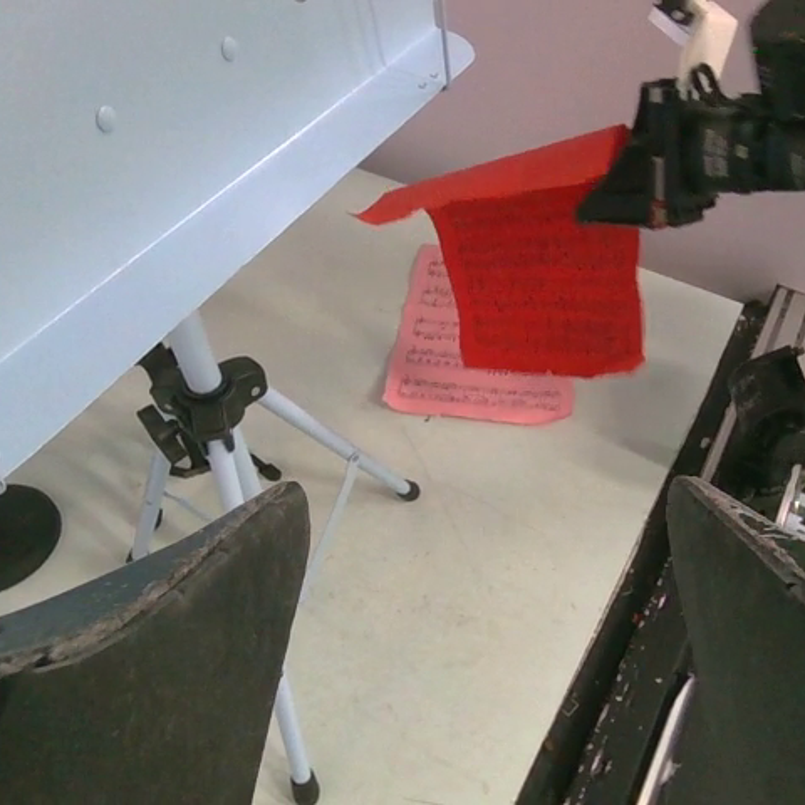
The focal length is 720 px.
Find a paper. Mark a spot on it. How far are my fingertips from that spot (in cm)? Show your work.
Where the fingertips would meet: at (481, 491), depth ~ 14.9 cm
Paper: at (540, 267), depth ~ 61.2 cm
Forward = object depth - fingertip depth = 61.2 - 14.9 = 46.3 cm
Right of the fingertips ~ 4.6 cm
Down from the fingertips ~ -13.5 cm
Straight-line distance = sqrt(forward**2 + right**2 + down**2) = sqrt(46.3**2 + 4.6**2 + (-13.5)**2) = 48.4 cm
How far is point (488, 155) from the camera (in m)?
1.004
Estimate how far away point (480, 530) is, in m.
0.694
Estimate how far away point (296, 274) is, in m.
0.919
